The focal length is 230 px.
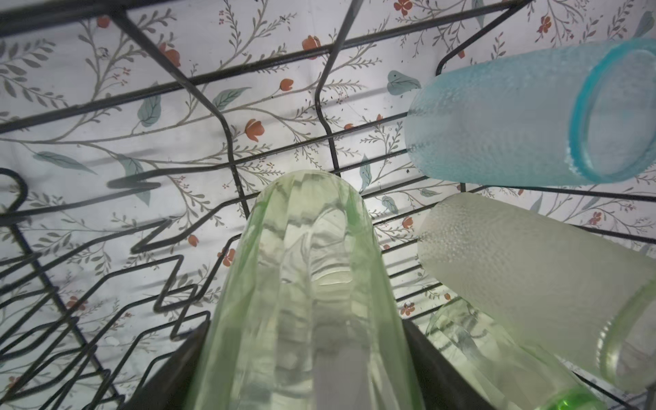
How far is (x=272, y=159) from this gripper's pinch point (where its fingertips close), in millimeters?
133

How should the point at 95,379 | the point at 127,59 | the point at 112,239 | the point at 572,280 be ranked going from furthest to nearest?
the point at 95,379, the point at 112,239, the point at 127,59, the point at 572,280

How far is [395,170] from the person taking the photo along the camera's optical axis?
21.3 cm

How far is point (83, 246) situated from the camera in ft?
0.606

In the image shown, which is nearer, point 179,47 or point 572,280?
point 572,280

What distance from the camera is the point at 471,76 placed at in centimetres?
13.6

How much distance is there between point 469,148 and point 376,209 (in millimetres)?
97

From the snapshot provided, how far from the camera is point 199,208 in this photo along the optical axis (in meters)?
0.192

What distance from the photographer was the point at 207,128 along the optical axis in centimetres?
18.0

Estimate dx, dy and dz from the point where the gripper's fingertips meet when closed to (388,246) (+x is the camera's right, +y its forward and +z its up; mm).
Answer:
(81, 135, 10)

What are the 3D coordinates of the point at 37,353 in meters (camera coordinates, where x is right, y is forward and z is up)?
(-0.235, 0.198, -0.123)

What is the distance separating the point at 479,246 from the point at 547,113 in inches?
3.34

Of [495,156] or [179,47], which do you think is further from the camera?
[179,47]

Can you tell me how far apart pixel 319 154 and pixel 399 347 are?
0.153 meters

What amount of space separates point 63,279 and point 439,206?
0.318 meters

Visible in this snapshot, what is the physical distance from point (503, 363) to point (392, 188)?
0.150 meters

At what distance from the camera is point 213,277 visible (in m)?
0.208

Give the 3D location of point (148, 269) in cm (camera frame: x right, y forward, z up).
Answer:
(-13.7, 19.7, -5.3)

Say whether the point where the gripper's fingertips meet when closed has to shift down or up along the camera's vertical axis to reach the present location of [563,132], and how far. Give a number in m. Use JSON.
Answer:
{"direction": "up", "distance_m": 0.078}

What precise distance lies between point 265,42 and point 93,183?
0.544 feet

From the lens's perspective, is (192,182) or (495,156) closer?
(495,156)

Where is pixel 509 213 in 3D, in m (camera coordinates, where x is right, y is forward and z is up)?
(0.136, 0.155, -0.006)

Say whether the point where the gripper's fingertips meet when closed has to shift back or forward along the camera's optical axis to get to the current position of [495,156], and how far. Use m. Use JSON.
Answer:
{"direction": "forward", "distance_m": 0.027}

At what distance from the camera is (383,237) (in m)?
0.226

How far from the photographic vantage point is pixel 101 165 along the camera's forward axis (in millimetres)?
174

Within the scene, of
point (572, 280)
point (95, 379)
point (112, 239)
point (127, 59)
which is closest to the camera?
point (572, 280)

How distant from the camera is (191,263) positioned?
0.661 ft
